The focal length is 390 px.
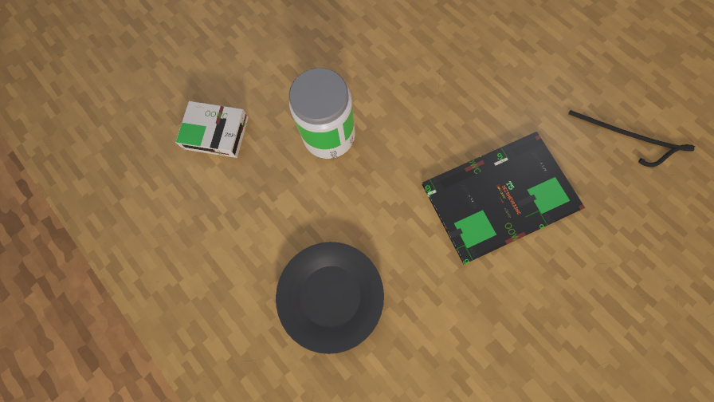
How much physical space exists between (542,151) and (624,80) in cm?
19.9

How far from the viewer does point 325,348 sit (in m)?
0.536

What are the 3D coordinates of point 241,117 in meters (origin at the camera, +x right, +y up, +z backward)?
(-0.185, 0.133, -0.623)

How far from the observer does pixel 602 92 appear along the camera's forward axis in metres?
0.639

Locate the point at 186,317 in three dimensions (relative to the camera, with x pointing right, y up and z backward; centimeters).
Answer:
(-25.0, -17.1, -57.2)

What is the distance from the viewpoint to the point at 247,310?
571mm

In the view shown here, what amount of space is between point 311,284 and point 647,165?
0.541 meters

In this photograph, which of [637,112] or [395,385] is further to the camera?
[637,112]

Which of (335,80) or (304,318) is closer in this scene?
(335,80)

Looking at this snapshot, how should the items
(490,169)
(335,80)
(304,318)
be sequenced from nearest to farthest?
(335,80), (304,318), (490,169)

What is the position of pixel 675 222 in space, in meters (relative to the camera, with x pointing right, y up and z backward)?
(0.471, -0.032, -0.579)

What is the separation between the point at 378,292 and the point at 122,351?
1175mm

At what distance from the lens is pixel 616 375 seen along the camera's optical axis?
0.529m

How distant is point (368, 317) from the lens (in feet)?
1.800

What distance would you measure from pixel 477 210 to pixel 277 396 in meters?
0.389

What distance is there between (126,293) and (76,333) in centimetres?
101.6

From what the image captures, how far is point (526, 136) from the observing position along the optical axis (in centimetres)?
61.2

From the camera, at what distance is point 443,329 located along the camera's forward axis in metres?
0.553

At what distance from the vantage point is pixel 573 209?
57.9 centimetres

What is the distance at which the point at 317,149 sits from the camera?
0.590 meters

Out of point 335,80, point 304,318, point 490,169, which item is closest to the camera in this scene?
point 335,80

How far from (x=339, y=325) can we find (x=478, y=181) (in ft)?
0.974

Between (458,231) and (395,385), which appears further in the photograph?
(458,231)
